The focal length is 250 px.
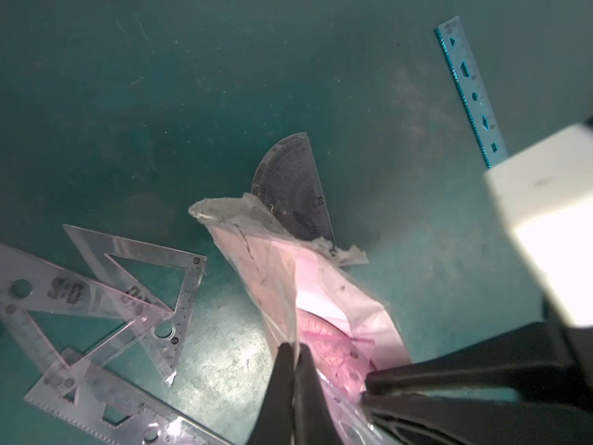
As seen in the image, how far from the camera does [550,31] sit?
28.2 cm

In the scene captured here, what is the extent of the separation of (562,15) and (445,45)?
0.638ft

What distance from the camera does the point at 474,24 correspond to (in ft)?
0.799

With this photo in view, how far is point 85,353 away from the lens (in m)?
0.145

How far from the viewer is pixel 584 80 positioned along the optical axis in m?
0.304

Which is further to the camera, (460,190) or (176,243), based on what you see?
(460,190)

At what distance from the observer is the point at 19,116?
5.24 inches

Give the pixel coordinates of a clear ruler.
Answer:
[122,424]

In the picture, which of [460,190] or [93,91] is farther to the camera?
[460,190]

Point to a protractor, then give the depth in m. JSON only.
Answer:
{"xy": [294, 190], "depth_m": 0.185}

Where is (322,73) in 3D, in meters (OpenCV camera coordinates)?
(0.020, -0.106, 0.191)

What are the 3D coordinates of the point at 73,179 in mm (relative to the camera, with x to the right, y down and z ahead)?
(-126, -23, 141)

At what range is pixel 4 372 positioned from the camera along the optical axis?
0.133 meters

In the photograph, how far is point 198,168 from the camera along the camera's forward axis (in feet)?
0.536

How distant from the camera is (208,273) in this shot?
16.6 cm

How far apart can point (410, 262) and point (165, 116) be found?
21.3 centimetres

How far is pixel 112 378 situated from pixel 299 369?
0.135 meters

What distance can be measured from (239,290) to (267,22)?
177mm
